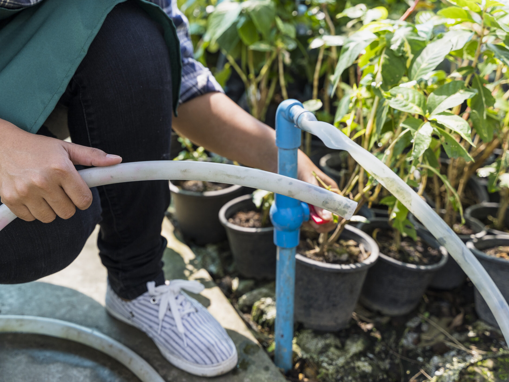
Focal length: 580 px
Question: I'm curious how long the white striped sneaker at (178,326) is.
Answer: Based on the photo, the length of the white striped sneaker at (178,326) is estimated at 9.8 in.

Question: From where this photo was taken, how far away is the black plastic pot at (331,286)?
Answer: The depth at the black plastic pot at (331,286) is 42.6 in.

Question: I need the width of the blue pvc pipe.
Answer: The blue pvc pipe is approximately 1.4 in in width.

